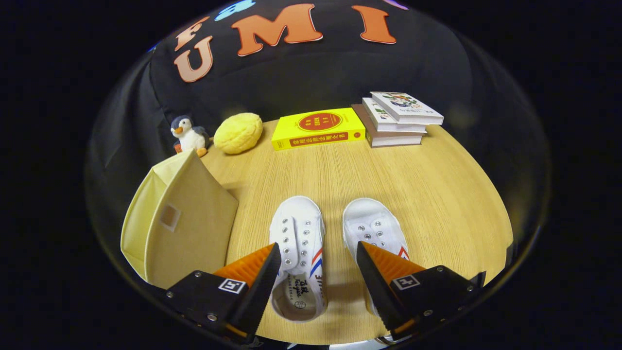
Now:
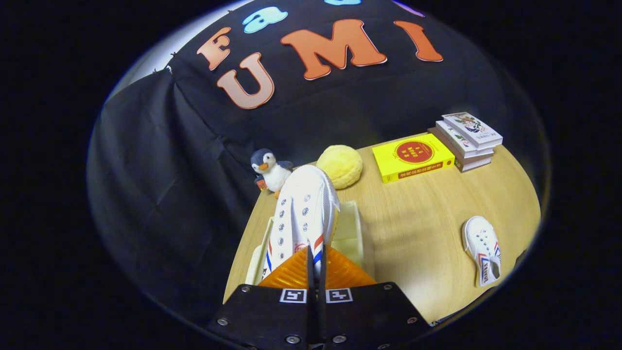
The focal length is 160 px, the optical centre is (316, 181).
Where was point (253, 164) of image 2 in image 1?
[171, 128]
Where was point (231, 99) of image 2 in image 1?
[179, 74]
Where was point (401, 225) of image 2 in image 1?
[270, 193]
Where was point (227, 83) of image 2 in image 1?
[181, 61]
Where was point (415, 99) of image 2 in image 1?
[347, 75]
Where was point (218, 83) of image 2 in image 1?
[175, 61]
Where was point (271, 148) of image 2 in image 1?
[202, 119]
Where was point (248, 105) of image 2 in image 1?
[190, 79]
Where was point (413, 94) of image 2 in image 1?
[345, 69]
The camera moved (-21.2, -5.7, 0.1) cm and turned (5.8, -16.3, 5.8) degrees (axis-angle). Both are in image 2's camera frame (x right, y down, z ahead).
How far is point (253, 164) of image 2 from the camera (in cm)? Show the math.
In image 1: (171, 128)
Lens distortion: too large to triangulate
Depth: about 56.9 cm
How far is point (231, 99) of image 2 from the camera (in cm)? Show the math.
In image 1: (179, 74)
Lens distortion: too large to triangulate
Depth: about 65.6 cm
